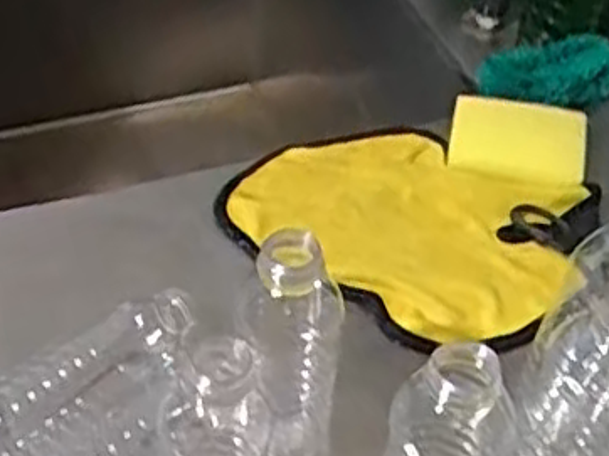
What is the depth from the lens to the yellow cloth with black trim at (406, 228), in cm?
71.4
